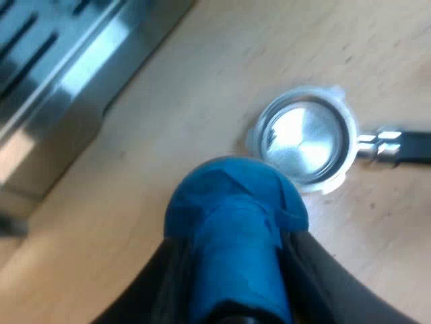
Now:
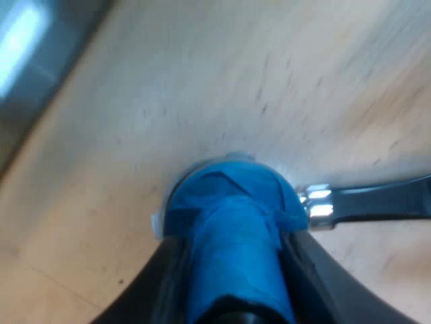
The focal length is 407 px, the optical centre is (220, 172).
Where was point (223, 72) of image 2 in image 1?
[317, 24]
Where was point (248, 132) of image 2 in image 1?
[332, 78]
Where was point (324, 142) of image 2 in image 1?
[397, 94]
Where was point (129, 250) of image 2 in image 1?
hidden
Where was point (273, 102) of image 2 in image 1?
[357, 54]
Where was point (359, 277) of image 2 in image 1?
[415, 212]
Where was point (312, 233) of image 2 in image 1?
[378, 169]
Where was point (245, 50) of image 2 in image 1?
[338, 9]
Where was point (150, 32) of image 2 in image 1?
out of view
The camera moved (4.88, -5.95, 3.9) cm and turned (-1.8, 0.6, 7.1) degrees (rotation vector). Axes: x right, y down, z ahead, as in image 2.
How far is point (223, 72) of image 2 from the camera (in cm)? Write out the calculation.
In image 1: (317, 24)
Lens distortion: small
Corrected for the turn = (317, 24) rotated by (1.8, -0.6, -7.1) degrees = (294, -1)
Shift in y = -1 - 72 = -73 px
Pixels from centre = -1 - 172 = -173 px
Depth = (focal length × move down - pixels from centre × move ahead) / shift = (407 × (-5.95) - (-173) × 3.9) / (-73) = (-2421.65 - (-674.7)) / (-73) = -1746.95 / (-73) = 23.9 cm
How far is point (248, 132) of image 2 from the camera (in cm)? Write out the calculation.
In image 1: (332, 78)
Lens distortion: small
Corrected for the turn = (332, 78) rotated by (1.8, -0.6, -7.1) degrees = (315, 52)
Shift in y = 52 - 132 = -80 px
Pixels from centre = 52 - 172 = -120 px
Depth = (focal length × move down - pixels from centre × move ahead) / shift = (407 × (-5.95) - (-120) × 3.9) / (-80) = (-2421.65 - (-468)) / (-80) = -1953.65 / (-80) = 24.4 cm
